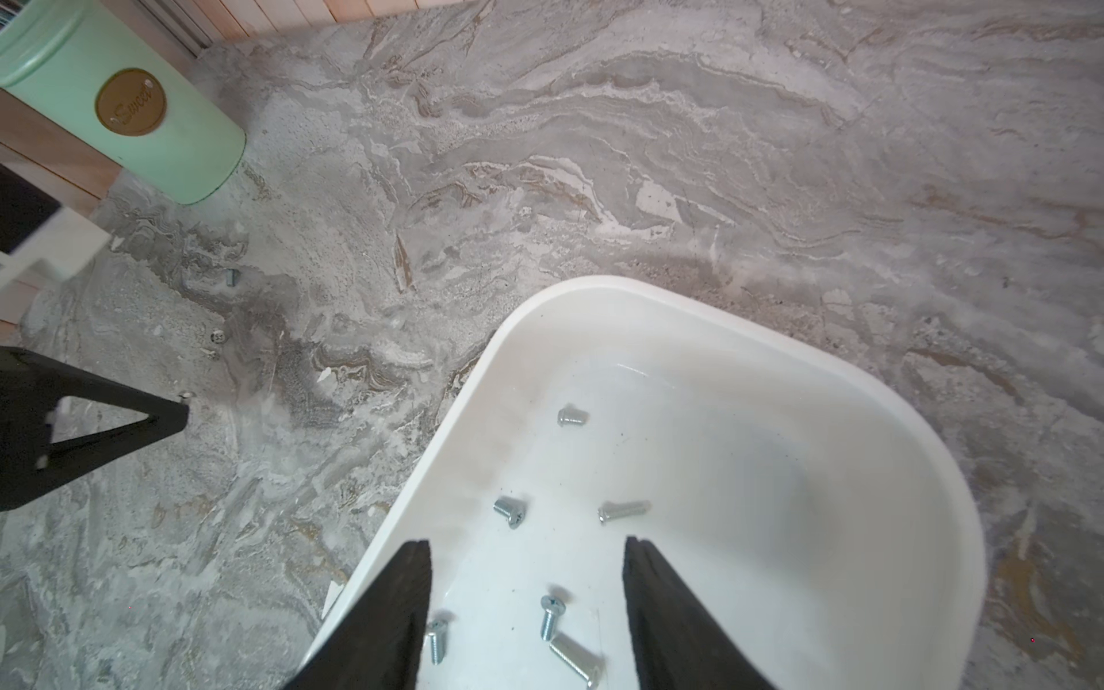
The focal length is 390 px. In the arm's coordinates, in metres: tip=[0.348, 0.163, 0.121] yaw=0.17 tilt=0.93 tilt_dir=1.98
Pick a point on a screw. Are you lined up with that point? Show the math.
Screw: pixel (554, 607)
Going straight down, the gripper lands at: (600, 544)
Offset right in the image ≈ -0.024 m
Offset up in the image ≈ -0.025 m
Image right, in the arm's axes = (cos(yaw), sin(yaw)) = (cos(0.17), sin(0.17)) = (0.986, 0.169)
Image up, in the arm's axes = (-sin(yaw), cos(yaw)) = (-0.169, 0.986)
Move = offset right * image right + offset up * image up = -0.024 * (0.986, 0.169) + (-0.025) * (-0.169, 0.986) = (-0.019, -0.029) m
Goal = tip + move = (0.348, 0.163) + (-0.019, -0.029) = (0.329, 0.134) m
Distance to move = sqrt((-0.019)^2 + (-0.029)^2) = 0.035 m
Lined up (within 0.02 m)? 0.035 >= 0.02, so no
